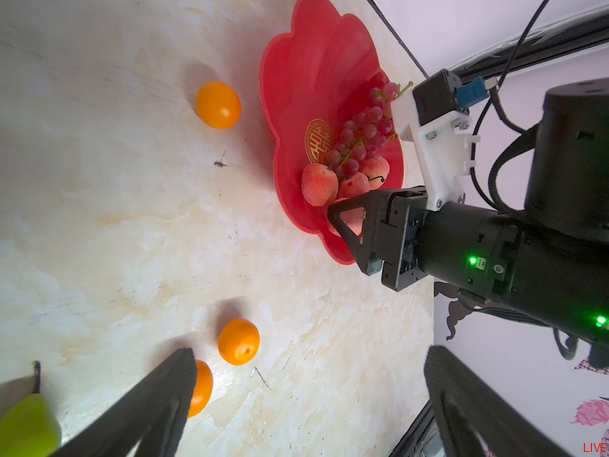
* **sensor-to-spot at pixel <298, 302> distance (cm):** 29
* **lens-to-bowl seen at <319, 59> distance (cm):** 28
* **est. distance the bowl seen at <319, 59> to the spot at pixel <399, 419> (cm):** 57
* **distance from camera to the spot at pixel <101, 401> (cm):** 16
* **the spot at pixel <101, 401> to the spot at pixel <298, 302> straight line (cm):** 17
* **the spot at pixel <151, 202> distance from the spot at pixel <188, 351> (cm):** 12
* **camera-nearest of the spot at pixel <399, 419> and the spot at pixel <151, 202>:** spot at pixel <151, 202>
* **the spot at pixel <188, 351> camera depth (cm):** 9
